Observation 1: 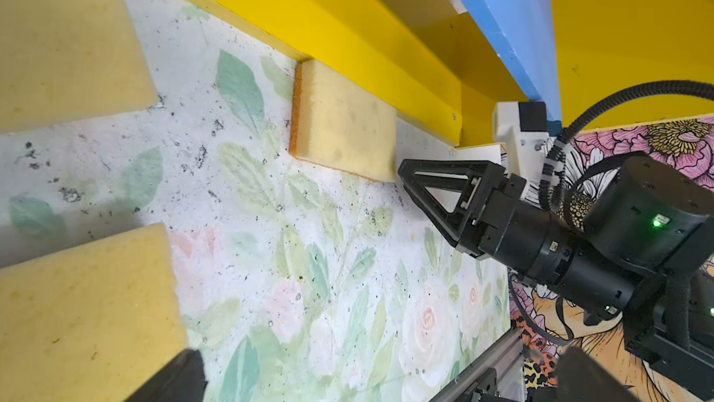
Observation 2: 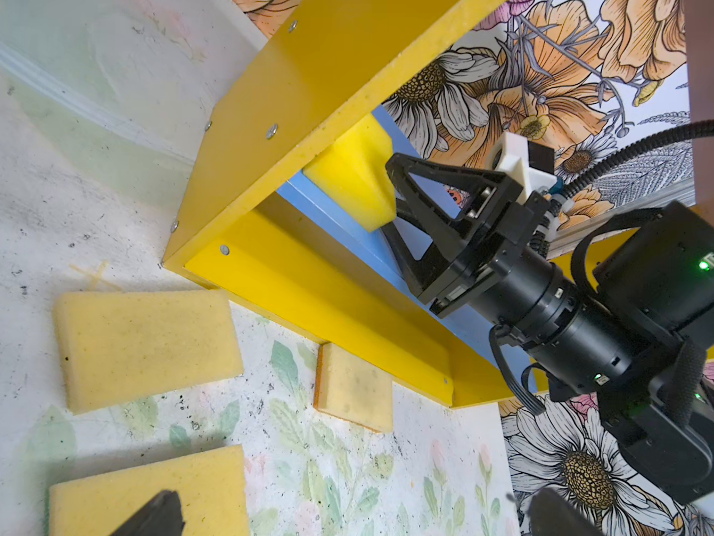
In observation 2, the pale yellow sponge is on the left.
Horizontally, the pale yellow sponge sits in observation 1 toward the left.
